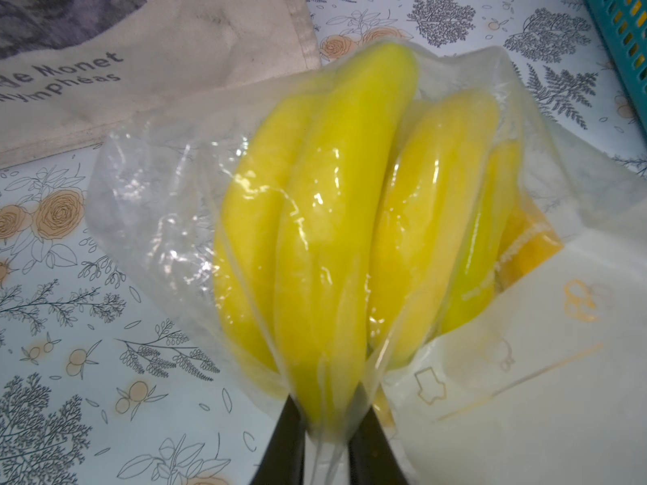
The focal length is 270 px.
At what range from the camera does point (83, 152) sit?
220 mm

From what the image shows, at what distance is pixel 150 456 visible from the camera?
157mm

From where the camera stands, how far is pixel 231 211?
9.2 centimetres

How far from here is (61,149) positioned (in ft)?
0.712

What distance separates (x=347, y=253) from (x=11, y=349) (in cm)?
24.2

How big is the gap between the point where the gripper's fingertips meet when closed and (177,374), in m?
0.119

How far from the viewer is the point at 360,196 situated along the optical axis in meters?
0.078

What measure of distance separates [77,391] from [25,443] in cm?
3.6

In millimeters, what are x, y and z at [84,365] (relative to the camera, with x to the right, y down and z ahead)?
(-152, 73, 173)

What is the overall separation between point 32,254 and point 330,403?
24.7cm

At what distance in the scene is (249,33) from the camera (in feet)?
0.631

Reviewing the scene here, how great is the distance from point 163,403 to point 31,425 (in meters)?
0.081

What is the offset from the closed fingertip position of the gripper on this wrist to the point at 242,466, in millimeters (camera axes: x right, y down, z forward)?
(-45, 67, 57)

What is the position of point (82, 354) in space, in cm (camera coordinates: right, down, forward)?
(-15.5, 6.7, 17.5)

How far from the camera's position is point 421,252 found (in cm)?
8.2

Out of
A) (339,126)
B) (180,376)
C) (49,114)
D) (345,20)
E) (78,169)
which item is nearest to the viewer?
(339,126)

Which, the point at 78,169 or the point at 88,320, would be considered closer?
the point at 88,320

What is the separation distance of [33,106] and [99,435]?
20.3cm

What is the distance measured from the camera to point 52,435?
0.532 ft

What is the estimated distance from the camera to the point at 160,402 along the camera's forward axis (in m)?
0.165

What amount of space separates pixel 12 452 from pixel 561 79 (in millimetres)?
446

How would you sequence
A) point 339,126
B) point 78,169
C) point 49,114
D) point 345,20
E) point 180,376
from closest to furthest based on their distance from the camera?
point 339,126 < point 180,376 < point 49,114 < point 78,169 < point 345,20

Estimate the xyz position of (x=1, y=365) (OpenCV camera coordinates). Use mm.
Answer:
(-207, 74, 175)

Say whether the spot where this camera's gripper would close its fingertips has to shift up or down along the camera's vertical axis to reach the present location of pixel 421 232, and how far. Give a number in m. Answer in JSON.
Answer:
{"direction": "up", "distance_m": 0.053}

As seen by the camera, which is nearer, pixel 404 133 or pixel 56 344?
pixel 404 133

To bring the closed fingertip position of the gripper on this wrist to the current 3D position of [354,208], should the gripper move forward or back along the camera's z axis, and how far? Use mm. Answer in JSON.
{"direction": "back", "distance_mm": 19}
